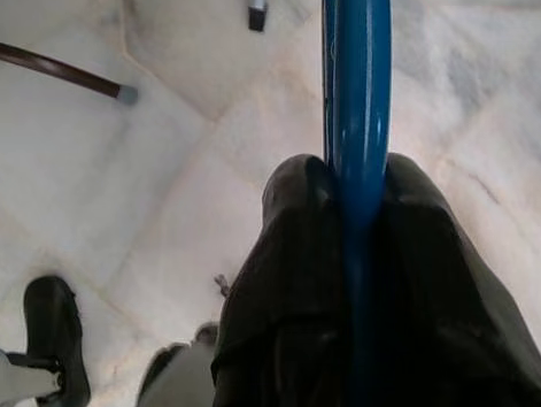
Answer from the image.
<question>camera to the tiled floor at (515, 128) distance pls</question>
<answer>It's 0.634 metres away.</answer>
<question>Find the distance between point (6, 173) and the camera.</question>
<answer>About 0.650 metres.</answer>
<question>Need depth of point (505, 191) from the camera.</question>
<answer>Somewhere near 0.633 metres.</answer>
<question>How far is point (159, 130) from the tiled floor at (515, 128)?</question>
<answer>Roughly 0.492 metres in a straight line.</answer>
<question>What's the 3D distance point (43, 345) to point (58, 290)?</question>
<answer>Estimated: 0.076 metres.</answer>
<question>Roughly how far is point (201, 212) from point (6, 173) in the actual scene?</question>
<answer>About 0.275 metres apart.</answer>
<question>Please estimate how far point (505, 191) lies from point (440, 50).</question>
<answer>Best guess: 0.216 metres.</answer>
